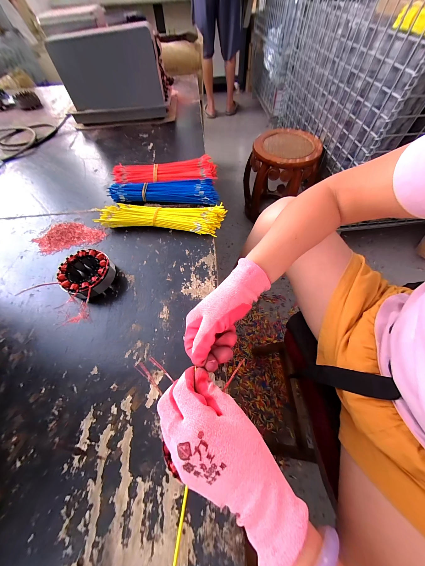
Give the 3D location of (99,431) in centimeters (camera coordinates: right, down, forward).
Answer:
(-14.6, 19.3, 25.0)

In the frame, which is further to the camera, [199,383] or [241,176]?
[241,176]

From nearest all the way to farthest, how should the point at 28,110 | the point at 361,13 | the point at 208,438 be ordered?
the point at 208,438
the point at 361,13
the point at 28,110

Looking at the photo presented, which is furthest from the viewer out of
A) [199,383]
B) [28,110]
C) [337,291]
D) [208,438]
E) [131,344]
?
[28,110]

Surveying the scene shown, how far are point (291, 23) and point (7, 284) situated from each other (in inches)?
77.35

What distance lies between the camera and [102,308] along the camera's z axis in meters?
0.34

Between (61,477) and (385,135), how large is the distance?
110.4 cm

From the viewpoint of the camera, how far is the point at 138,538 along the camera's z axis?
20.1 cm

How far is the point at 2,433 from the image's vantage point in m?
0.26

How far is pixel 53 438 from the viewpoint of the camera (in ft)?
0.82

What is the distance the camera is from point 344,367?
0.32m

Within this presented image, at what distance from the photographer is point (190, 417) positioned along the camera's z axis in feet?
0.56

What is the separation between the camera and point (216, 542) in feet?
0.64

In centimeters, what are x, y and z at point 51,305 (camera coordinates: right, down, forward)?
(-28.6, 3.9, 34.2)

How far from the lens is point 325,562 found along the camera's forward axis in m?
0.14

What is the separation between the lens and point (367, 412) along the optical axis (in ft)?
0.91

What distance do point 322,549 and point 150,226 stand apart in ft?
1.56

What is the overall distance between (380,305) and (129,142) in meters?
0.80

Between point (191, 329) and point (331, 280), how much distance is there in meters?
0.31

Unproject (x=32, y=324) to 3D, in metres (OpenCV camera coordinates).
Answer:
(-0.307, 0.070, 0.329)

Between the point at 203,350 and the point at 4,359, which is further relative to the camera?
the point at 4,359

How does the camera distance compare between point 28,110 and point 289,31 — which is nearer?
point 28,110

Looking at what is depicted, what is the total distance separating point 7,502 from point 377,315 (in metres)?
0.57
